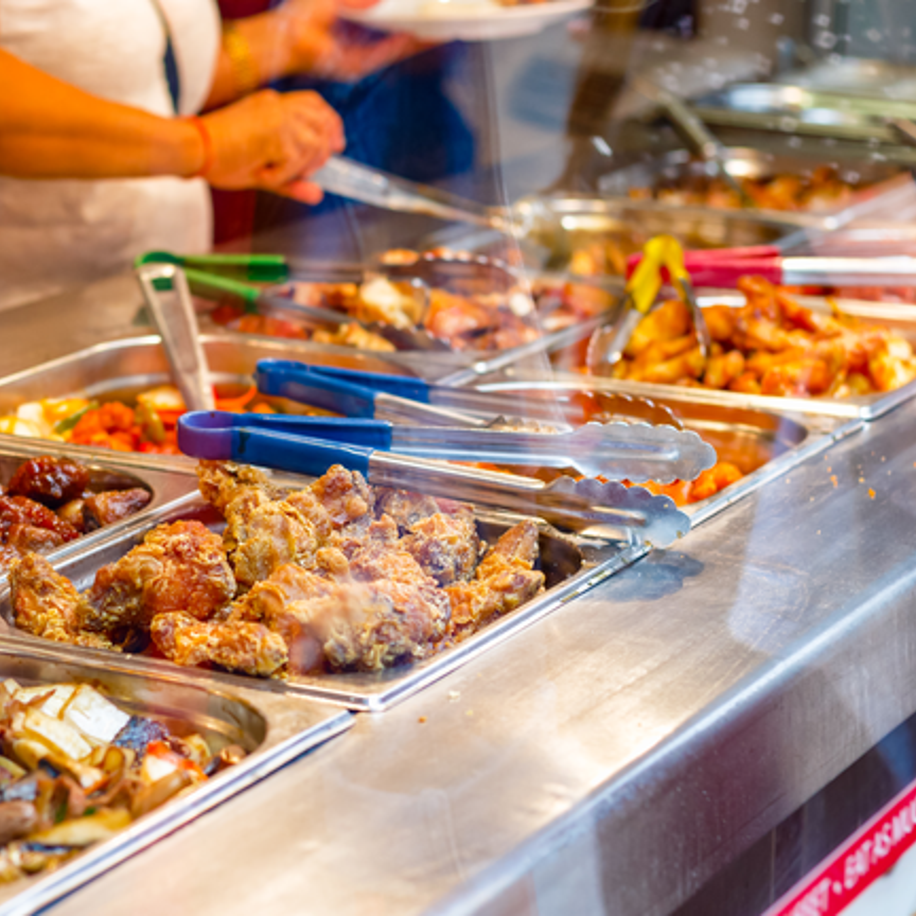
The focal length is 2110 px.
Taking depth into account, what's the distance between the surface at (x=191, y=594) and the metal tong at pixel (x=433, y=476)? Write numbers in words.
twenty centimetres

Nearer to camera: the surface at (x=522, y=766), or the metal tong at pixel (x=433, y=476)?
the surface at (x=522, y=766)

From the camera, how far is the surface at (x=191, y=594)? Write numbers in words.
one hundred six centimetres

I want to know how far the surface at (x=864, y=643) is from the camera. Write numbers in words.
one hundred ten centimetres

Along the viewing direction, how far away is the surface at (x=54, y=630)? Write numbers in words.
one hundred six centimetres

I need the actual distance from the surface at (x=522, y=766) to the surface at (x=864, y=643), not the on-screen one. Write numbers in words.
twenty-seven centimetres

